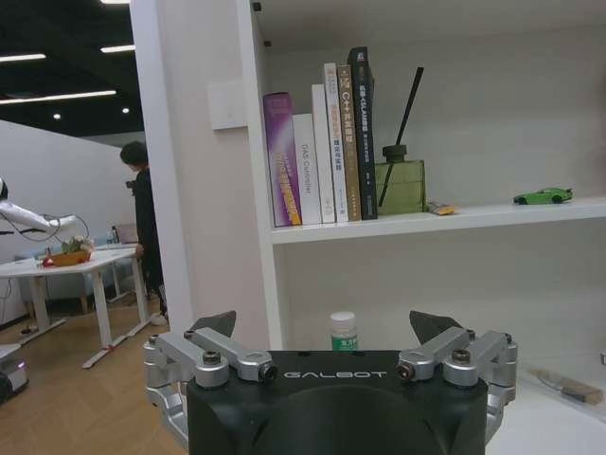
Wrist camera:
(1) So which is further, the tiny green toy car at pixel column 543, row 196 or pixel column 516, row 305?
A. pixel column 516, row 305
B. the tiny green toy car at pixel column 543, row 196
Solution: A.
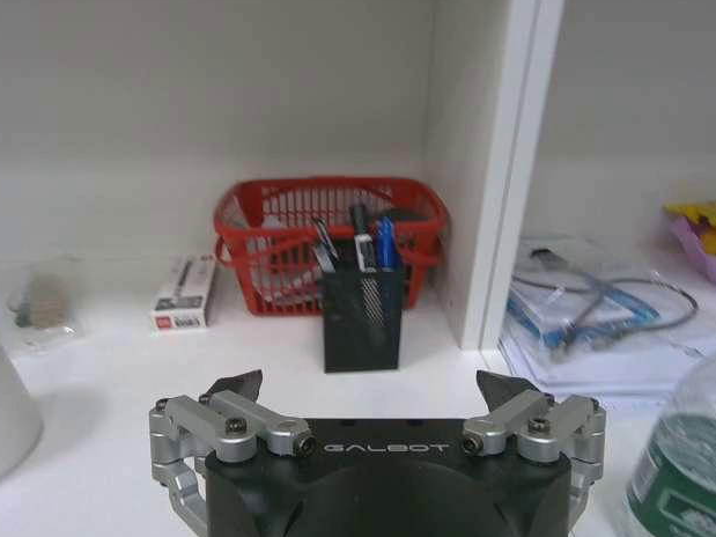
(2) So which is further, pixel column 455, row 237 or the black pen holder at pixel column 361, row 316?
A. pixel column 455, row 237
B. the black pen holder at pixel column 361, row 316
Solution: A.
